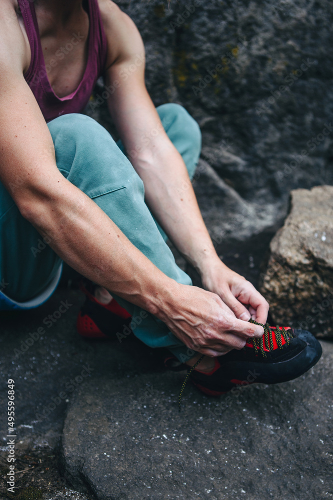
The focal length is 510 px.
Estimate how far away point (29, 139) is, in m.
0.713
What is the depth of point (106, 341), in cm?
101.1
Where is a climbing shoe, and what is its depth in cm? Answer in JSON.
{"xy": [259, 361], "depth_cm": 81.3}
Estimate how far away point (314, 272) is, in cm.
104.0
